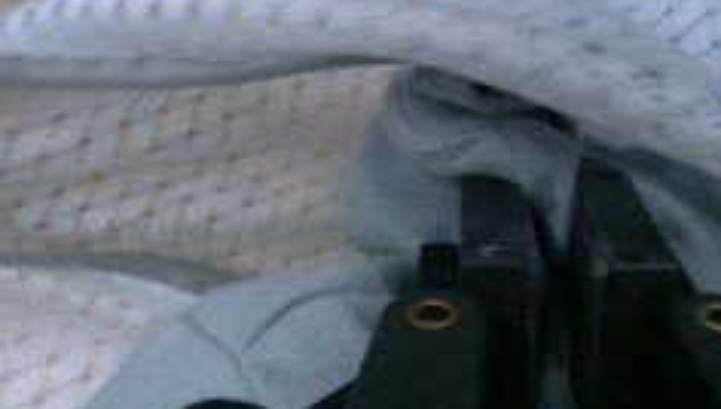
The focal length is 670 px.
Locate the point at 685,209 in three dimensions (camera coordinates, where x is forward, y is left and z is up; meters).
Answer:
(0.095, -0.049, -0.001)

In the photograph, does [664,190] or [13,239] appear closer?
[664,190]

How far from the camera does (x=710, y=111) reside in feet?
0.241

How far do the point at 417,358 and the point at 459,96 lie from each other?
4.7 centimetres

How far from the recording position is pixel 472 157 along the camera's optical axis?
0.096 m

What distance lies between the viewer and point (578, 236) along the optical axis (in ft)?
0.267

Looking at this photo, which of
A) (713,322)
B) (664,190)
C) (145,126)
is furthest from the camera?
(145,126)

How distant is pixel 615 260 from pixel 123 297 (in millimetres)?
82

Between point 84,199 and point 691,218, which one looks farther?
point 84,199

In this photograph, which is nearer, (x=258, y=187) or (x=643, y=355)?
(x=643, y=355)

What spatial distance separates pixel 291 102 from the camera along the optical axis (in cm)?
12.5

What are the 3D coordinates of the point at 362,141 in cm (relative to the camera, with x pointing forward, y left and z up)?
(11.7, -0.1, 1.1)

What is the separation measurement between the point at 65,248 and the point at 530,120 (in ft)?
0.271

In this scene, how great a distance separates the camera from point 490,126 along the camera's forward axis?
0.097 meters

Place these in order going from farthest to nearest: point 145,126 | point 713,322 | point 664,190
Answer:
1. point 145,126
2. point 664,190
3. point 713,322

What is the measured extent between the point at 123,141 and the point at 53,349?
34mm

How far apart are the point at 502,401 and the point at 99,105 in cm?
7.5

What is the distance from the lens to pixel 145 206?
124 millimetres

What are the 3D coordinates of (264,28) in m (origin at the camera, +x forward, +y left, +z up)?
(0.081, 0.011, 0.021)

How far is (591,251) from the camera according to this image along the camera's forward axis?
7.5 cm

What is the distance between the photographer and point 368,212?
110mm

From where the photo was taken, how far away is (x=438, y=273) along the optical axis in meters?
0.084
